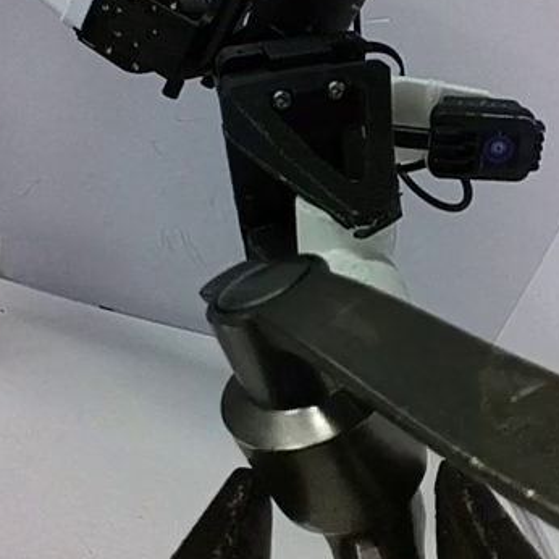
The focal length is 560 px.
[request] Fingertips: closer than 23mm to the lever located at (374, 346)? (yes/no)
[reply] no
